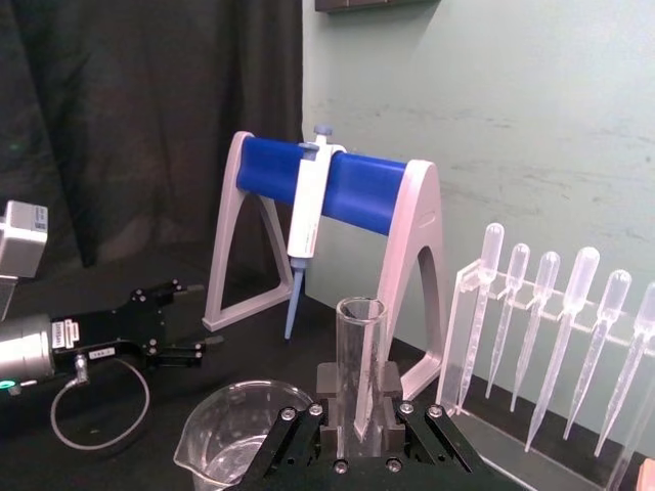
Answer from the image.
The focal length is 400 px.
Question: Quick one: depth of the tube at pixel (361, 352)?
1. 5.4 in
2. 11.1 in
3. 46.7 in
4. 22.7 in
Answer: 1

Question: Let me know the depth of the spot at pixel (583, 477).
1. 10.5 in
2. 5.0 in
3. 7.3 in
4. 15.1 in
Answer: 4

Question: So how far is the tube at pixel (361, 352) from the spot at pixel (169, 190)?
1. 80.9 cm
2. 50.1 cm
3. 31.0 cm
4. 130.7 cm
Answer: 1

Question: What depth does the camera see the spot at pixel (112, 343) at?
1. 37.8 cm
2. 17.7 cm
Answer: 1

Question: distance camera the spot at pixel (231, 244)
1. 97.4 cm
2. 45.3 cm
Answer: 1

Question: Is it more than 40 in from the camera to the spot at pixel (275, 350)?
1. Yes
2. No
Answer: 2

